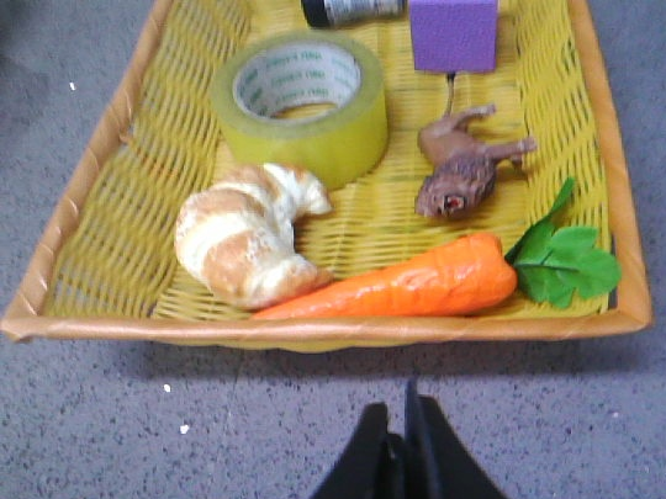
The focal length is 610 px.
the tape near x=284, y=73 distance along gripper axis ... 0.346 m
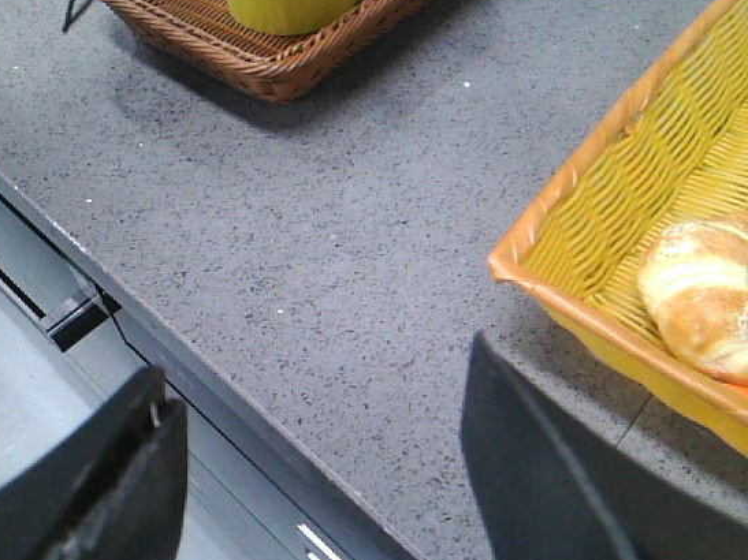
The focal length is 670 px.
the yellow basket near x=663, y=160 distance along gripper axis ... 0.299 m
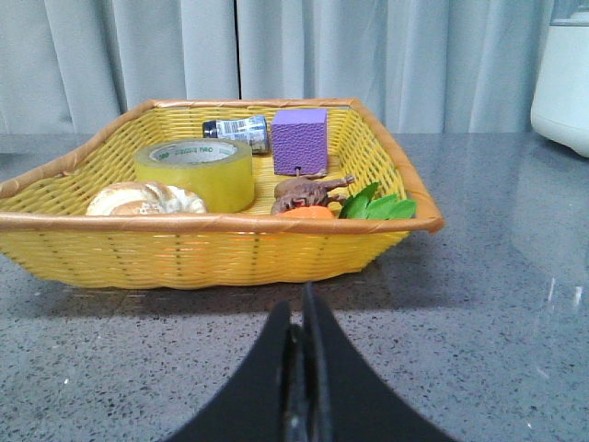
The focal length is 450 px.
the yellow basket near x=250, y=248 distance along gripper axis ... 0.145 m
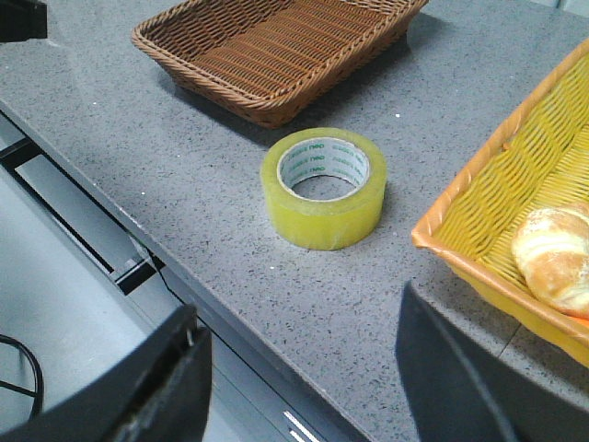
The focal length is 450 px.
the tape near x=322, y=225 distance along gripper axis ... 0.245 m
